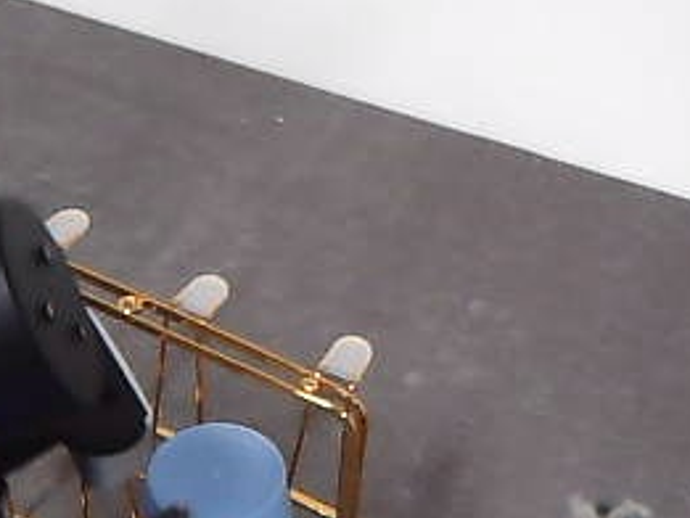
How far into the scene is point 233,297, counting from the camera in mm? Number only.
764
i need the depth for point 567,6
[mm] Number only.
835
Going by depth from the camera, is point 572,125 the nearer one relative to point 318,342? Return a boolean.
false
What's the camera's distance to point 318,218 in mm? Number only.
830
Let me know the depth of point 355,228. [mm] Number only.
827
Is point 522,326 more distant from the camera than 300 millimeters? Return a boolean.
true
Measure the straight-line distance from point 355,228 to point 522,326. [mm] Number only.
138
